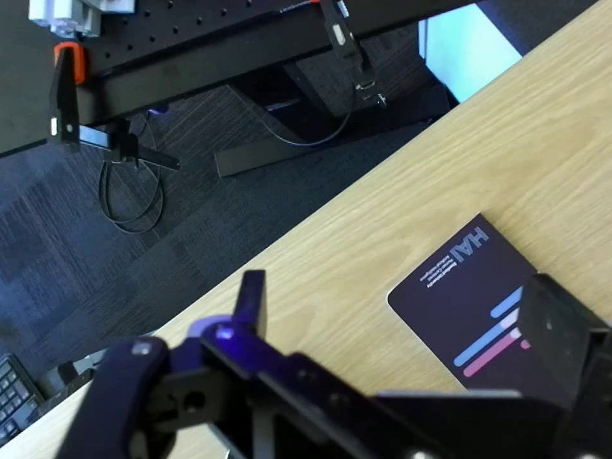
What is the depth value of the dark notebook at (465, 306)? Write numbers in words. Forty-nine centimetres.
How far is the dark notebook at (465, 306) from pixel (362, 187)? Write numbers in words. Seventeen centimetres.
camera to pixel (500, 135) distance pls
Write numbers in words. Forty-eight centimetres.
Straight-line distance, pixel (245, 356) to pixel (464, 287)? Write numbers in words. Forty-two centimetres.
